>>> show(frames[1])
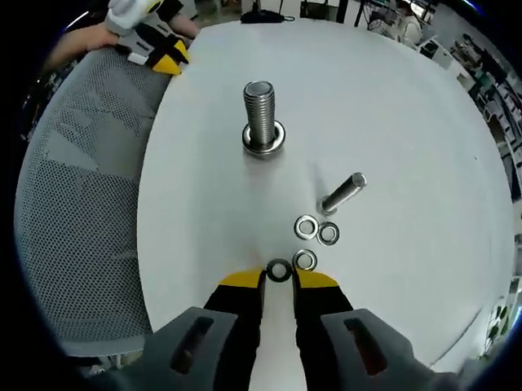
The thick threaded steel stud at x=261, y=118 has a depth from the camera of 106 mm.
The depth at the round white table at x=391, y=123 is 167 mm.
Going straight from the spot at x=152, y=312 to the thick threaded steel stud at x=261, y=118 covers 196 mm.
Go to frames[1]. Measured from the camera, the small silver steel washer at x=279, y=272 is 123 mm away.
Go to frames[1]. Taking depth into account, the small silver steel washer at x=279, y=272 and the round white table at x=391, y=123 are 218 mm apart.
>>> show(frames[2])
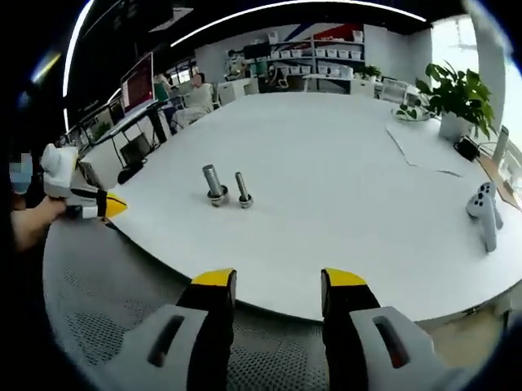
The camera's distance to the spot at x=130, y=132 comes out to 1851 mm.
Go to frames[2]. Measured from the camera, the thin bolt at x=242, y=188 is 248 mm away.
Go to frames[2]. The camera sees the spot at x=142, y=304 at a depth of 144 mm.
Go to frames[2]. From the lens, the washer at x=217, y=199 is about 261 mm away.
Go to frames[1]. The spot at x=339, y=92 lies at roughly 178 mm from the camera.
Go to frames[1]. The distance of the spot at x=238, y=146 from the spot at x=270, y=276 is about 116 mm.
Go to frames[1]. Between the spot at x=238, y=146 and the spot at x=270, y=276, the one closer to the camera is the spot at x=270, y=276.
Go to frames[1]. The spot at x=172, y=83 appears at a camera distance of 191 mm.
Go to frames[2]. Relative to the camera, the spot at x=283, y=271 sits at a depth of 180 mm.
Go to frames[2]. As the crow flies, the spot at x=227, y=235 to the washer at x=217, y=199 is 66 mm.
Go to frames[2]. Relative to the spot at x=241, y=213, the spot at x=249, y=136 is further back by 220 mm.
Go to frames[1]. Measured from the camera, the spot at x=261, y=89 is 88 mm away.
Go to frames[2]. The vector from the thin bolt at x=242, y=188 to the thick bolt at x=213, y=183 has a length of 46 mm.
